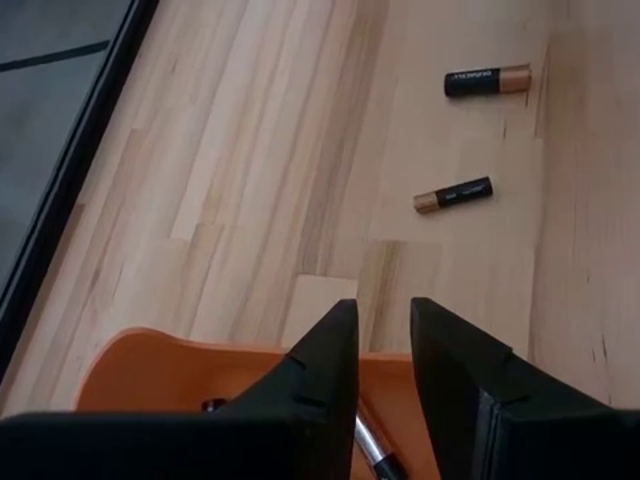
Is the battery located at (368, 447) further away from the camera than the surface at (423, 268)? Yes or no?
No.

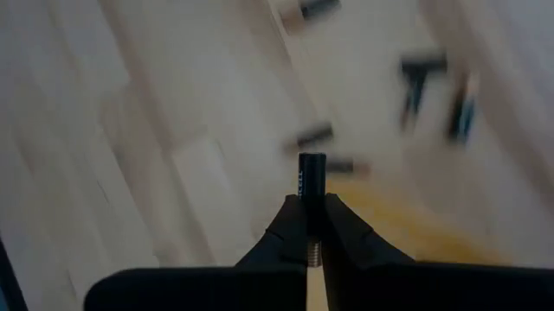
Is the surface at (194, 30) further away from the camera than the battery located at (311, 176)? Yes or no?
Yes.

